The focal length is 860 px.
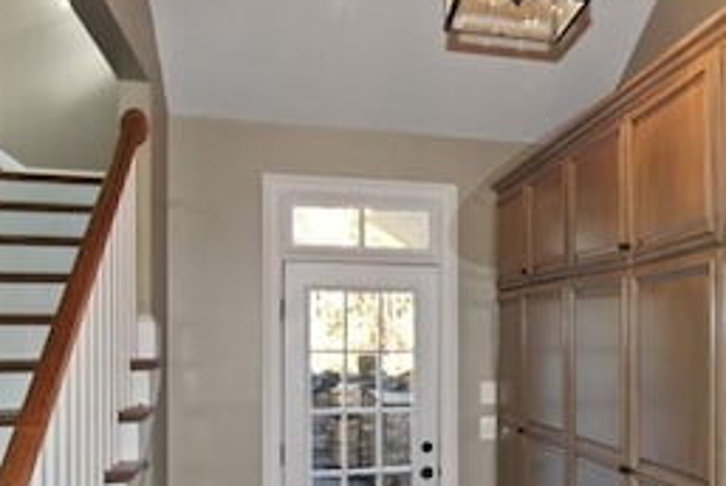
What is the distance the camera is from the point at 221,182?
450 cm

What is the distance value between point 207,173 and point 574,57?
1851 millimetres

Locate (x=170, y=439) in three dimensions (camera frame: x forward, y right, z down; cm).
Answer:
(428, -87, 94)

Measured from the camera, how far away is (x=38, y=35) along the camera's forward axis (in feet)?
19.6

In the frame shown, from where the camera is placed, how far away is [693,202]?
226 cm

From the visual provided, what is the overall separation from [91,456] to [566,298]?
1740 mm

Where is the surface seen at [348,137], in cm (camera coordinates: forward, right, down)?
(458, -3, -52)

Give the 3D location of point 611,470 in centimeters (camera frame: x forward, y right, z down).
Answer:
(275, 84, 77)

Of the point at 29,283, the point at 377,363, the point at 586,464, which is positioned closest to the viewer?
the point at 586,464

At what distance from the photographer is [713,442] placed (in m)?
2.07

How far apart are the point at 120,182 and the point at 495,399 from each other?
87.3 inches

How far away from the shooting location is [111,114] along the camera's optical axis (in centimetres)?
622

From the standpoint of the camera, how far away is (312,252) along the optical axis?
448 cm

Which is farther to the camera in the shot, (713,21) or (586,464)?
(586,464)

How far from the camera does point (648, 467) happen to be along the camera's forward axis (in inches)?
97.2

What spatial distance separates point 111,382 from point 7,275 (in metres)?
1.08

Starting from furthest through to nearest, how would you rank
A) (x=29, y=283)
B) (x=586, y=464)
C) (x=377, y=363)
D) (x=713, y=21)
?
(x=377, y=363), (x=29, y=283), (x=586, y=464), (x=713, y=21)

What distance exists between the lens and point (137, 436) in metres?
3.21

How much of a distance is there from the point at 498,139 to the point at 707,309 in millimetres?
2576

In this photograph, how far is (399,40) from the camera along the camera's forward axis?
4.13 meters

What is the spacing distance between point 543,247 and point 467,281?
3.13ft

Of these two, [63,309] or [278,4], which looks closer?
[63,309]

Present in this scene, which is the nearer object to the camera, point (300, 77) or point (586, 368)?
point (586, 368)
